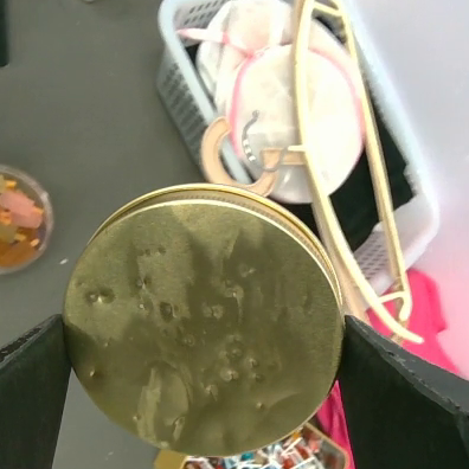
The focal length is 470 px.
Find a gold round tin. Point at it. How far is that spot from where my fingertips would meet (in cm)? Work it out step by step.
Where the fingertips would meet: at (206, 326), depth: about 14.9 cm
Gold round tin: at (200, 313), depth: about 12.7 cm
Ahead = object depth - fingertip depth = 12.7 - 14.9 = -2.2 cm
Right of the fingertips: about -0.1 cm
Down from the fingertips: about -0.7 cm
Total distance = sqrt(ahead^2 + right^2 + down^2) = sqrt((-2.2)^2 + (-0.1)^2 + (-0.7)^2) = 2.3 cm
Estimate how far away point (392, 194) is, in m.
0.535
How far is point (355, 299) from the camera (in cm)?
45.5
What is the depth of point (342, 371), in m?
0.138
